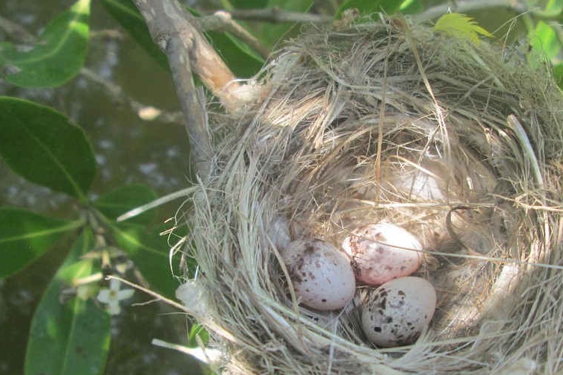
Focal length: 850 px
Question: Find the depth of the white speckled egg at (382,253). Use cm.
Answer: 18.9 cm

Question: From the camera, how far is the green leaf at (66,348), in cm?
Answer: 18.4 cm

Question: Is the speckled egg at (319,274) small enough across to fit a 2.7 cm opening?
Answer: yes

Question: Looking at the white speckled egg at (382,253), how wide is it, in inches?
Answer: 0.5 in

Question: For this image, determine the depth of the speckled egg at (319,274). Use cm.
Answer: 17.6 cm

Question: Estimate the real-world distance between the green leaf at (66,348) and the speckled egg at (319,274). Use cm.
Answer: 5.7 cm

